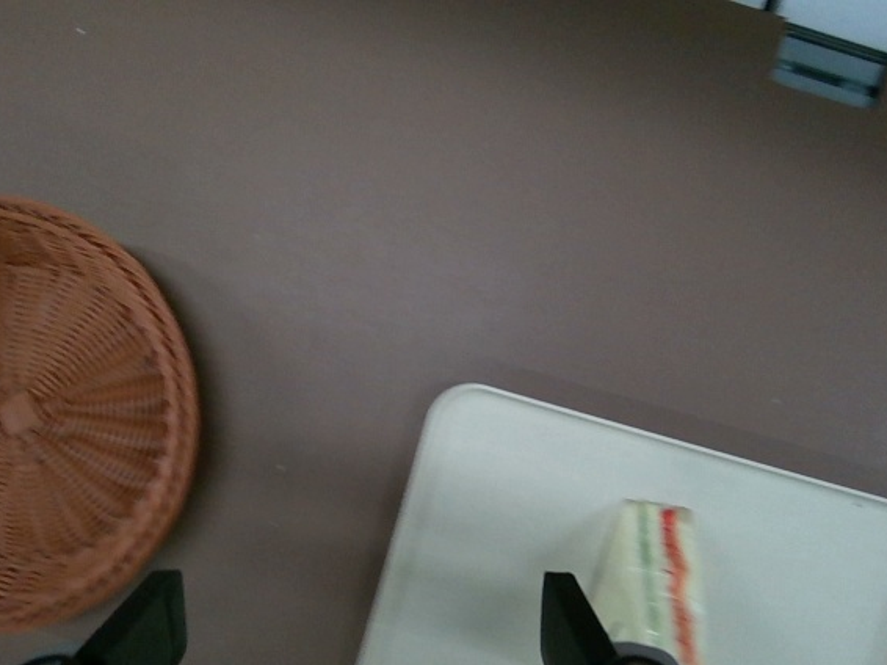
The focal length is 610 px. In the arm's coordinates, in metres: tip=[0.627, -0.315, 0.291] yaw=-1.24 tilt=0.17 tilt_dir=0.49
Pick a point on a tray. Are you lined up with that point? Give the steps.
Tray: at (503, 519)
Spot straight below the gripper: (405, 457)
Gap right in the image ≈ 0.072 m
Gap up in the image ≈ -0.046 m
Image right, in the arm's axes = (cos(yaw), sin(yaw)) = (cos(-1.24), sin(-1.24)) = (0.325, -0.946)
Image up, in the arm's axes = (-sin(yaw), cos(yaw)) = (0.946, 0.325)
Move = gap right * image right + gap up * image up = 0.072 * (0.325, -0.946) + (-0.046) * (0.946, 0.325) = (-0.020, -0.083) m
New position = tip + move = (0.627, -0.315) + (-0.020, -0.083) = (0.607, -0.398) m
Distance to move = sqrt((-0.020)^2 + (-0.083)^2) = 0.085 m
Lined up (within 0.02 m)? 0.085 >= 0.02, so no
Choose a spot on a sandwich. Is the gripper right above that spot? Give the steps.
Sandwich: at (658, 588)
Spot straight below the gripper: (405, 457)
Gap right in the image ≈ 0.155 m
Gap up in the image ≈ -0.071 m
Image right, in the arm's axes = (cos(yaw), sin(yaw)) = (cos(-1.24), sin(-1.24)) = (0.325, -0.946)
Image up, in the arm's axes = (-sin(yaw), cos(yaw)) = (0.946, 0.325)
Move = gap right * image right + gap up * image up = 0.155 * (0.325, -0.946) + (-0.071) * (0.946, 0.325) = (-0.017, -0.170) m
New position = tip + move = (0.627, -0.315) + (-0.017, -0.170) = (0.610, -0.485) m
Distance to move = sqrt((-0.017)^2 + (-0.170)^2) = 0.171 m
Lined up (within 0.02 m)? 0.171 >= 0.02, so no
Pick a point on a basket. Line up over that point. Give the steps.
Basket: at (18, 414)
Spot straight below the gripper: (405, 457)
Gap right in the image ≈ -0.283 m
Gap up in the image ≈ 0.034 m
Image right, in the arm's axes = (cos(yaw), sin(yaw)) = (cos(-1.24), sin(-1.24)) = (0.325, -0.946)
Image up, in the arm's axes = (-sin(yaw), cos(yaw)) = (0.946, 0.325)
Move = gap right * image right + gap up * image up = -0.283 * (0.325, -0.946) + 0.034 * (0.946, 0.325) = (-0.060, 0.279) m
New position = tip + move = (0.627, -0.315) + (-0.060, 0.279) = (0.567, -0.036) m
Distance to move = sqrt((-0.060)^2 + 0.279^2) = 0.285 m
Lined up before the move (within 0.02 m)? 0.285 >= 0.02, so no
